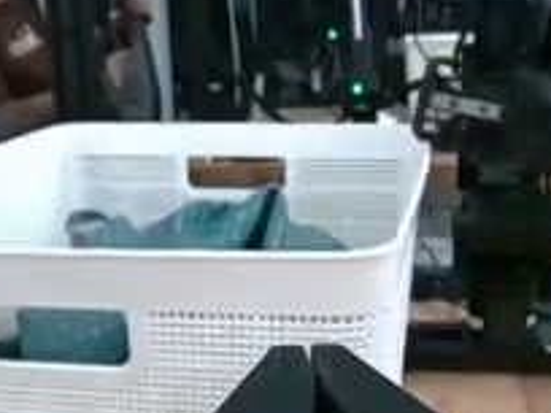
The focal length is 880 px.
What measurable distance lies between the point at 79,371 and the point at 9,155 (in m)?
0.311

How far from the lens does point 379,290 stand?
1.083 ft

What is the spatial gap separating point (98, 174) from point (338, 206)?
19.7 centimetres

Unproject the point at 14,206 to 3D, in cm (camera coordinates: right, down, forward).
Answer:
(-18.8, 0.0, 62.6)

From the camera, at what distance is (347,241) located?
67.1 centimetres

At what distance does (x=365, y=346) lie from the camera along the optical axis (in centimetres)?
33.5

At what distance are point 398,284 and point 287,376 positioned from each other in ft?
0.868

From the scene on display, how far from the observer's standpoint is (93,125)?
28.05 inches

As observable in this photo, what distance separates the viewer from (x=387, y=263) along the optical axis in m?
0.330

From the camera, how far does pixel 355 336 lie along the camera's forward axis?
33.2 cm

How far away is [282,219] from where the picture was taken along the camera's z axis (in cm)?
41.3

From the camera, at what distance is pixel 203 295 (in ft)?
1.100

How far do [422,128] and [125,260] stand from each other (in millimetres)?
297

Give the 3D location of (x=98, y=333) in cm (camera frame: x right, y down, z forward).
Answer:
(-7.9, 5.7, 38.7)

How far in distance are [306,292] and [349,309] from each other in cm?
1.7

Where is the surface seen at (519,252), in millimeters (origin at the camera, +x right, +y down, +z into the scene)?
(198, 38, 722)

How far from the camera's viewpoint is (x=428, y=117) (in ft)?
1.899
